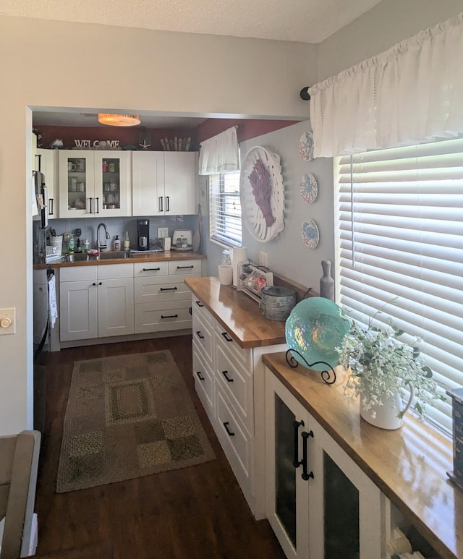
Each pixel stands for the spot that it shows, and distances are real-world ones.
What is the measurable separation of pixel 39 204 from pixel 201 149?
2071mm

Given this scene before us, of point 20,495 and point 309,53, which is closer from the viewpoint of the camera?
point 20,495

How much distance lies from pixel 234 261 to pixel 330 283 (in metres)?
1.13

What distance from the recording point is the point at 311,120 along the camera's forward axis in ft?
7.10

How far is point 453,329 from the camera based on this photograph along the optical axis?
1.50 metres

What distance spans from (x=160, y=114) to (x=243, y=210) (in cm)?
143

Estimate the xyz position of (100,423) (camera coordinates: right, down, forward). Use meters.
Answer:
(-0.96, 1.06, 3.13)

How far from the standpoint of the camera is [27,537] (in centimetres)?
112

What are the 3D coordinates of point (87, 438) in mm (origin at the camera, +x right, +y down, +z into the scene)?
(-987, 1094, 2934)

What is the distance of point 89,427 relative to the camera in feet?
10.1

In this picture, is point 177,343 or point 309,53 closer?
point 309,53

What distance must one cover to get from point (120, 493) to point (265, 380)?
1114mm

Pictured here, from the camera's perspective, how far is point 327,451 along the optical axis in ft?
4.96

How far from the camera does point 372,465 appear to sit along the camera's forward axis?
4.13 feet

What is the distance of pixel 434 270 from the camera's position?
1.57 metres

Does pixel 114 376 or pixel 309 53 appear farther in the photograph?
pixel 114 376

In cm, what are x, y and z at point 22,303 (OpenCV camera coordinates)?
(-99, 11, 202)

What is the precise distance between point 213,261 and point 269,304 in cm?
233

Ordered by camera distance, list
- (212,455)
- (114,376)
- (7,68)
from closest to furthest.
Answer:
(7,68) → (212,455) → (114,376)

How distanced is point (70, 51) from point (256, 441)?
6.81 feet

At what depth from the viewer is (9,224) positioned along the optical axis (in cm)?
196

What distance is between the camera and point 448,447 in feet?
4.60

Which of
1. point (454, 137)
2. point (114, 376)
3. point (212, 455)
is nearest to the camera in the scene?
point (454, 137)
